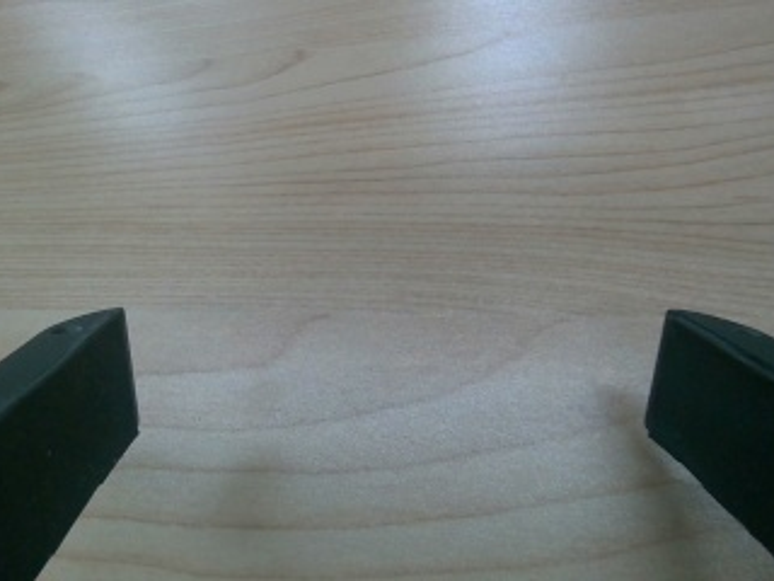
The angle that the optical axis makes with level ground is 61 deg.
